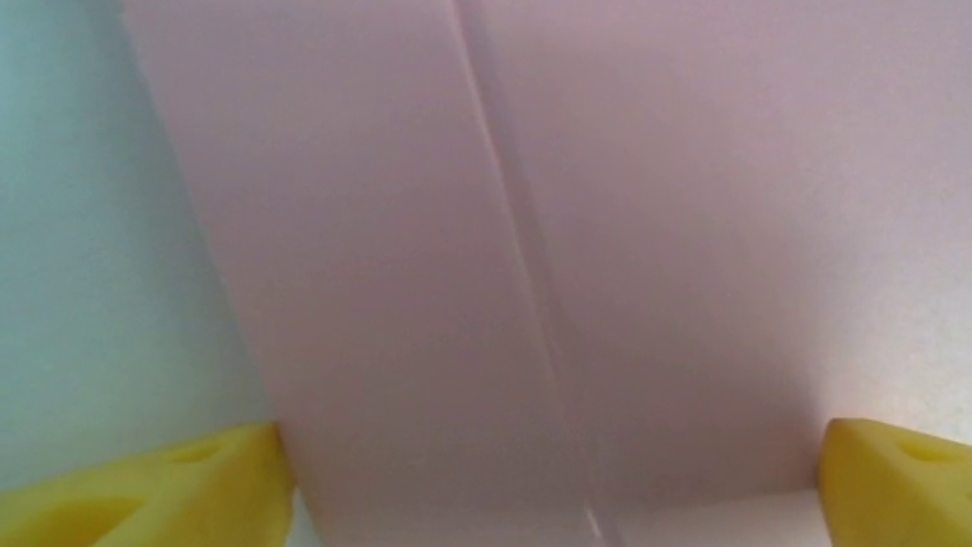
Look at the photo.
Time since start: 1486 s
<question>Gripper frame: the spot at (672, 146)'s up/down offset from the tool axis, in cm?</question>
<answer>In the wrist view, the vertical jog that puts the tool tip in line with the spot at (672, 146) is 4.1 centimetres up.</answer>
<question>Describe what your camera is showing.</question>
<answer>A close, blurry view of a flat pinkish surface with a straight ridge or seam running down it, with a yellow gripper finger at each lower corner.</answer>
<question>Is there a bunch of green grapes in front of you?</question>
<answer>No, there are no green grapes in view.</answer>
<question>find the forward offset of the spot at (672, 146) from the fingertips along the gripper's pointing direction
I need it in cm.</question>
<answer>Moving straight along its axis, the tool tip reaches the level of the spot at (672, 146) after 1.5 centimetres.</answer>
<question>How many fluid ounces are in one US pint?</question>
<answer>16 fluid ounces</answer>
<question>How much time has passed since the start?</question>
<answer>1486 seconds</answer>
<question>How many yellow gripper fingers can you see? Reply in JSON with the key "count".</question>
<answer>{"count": 2}</answer>
